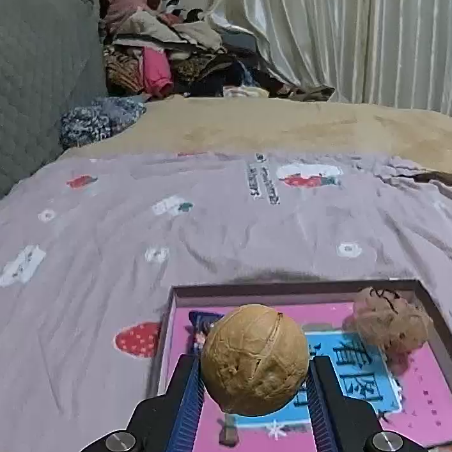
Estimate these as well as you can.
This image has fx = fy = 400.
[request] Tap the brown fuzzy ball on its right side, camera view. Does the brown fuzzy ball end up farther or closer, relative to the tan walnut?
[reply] closer
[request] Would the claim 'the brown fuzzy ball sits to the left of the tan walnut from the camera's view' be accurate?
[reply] no
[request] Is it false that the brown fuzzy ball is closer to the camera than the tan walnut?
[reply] yes
